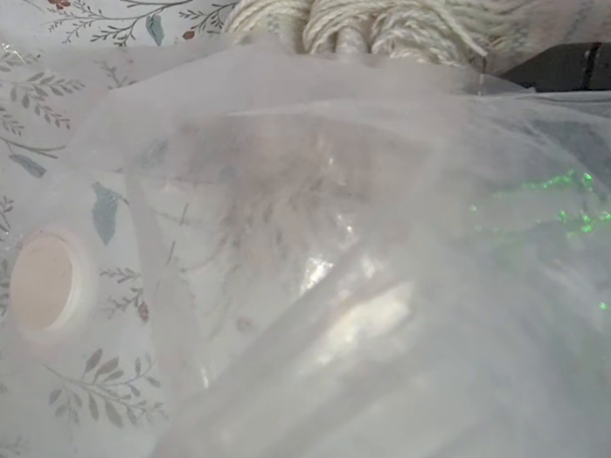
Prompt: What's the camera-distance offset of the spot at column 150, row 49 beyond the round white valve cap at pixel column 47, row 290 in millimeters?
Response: 107 mm

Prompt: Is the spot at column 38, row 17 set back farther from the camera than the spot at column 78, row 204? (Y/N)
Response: Y

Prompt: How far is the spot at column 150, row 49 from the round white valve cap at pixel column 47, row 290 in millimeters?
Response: 181 mm

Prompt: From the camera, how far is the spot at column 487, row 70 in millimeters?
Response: 398 mm

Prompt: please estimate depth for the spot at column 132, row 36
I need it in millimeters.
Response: 388 mm

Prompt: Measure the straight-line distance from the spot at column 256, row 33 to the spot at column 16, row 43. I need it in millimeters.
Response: 153 mm

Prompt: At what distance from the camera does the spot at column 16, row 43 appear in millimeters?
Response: 349 mm

